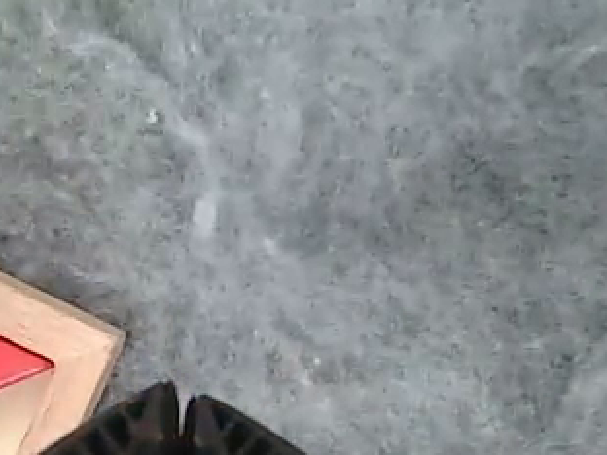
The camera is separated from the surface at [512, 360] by 18 cm.
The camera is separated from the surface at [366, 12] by 18 cm.
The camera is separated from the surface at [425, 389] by 18 cm.
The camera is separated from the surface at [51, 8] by 18 cm.
